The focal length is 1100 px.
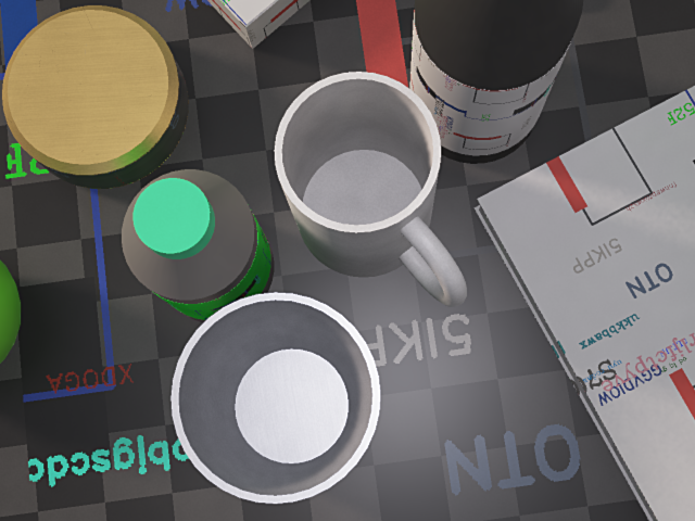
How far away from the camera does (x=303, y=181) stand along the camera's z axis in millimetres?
525

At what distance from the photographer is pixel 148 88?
52.0cm

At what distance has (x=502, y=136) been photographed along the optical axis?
50.1 centimetres

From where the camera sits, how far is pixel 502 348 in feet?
1.727

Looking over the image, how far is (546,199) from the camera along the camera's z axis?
518 mm

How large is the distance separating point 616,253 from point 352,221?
12.7cm

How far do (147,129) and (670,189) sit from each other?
9.78 inches

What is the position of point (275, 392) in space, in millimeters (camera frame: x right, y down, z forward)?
(-34, 63, 523)

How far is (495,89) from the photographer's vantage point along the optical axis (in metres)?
0.436

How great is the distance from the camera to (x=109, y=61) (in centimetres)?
52.3

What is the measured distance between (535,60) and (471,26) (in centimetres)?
3.0

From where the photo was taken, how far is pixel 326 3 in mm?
562

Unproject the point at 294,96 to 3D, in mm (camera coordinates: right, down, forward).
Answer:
(-27, -83, 553)

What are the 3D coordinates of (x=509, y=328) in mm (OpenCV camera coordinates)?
(78, 33, 528)

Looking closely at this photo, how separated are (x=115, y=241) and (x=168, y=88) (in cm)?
8.1

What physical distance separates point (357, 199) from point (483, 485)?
15.0cm

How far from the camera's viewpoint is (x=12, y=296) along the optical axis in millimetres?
501
